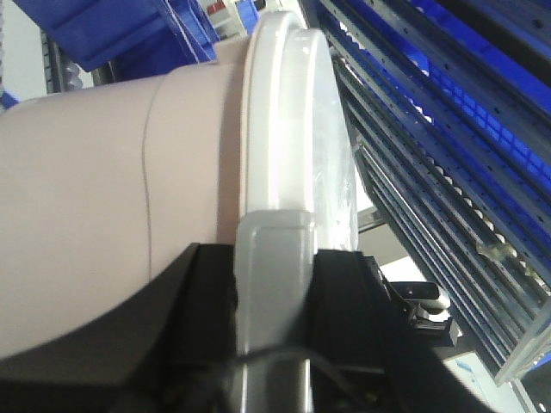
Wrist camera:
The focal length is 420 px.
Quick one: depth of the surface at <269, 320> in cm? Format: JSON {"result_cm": 9.9}
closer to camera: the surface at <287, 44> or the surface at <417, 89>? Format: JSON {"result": "surface at <287, 44>"}
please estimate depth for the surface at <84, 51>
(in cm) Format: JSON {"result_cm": 69.5}
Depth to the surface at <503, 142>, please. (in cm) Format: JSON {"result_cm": 66.2}
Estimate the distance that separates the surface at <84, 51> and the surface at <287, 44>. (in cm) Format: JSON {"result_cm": 66.3}
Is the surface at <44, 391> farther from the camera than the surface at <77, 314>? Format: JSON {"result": false}
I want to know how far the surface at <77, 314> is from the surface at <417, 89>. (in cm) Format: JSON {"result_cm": 82.7}
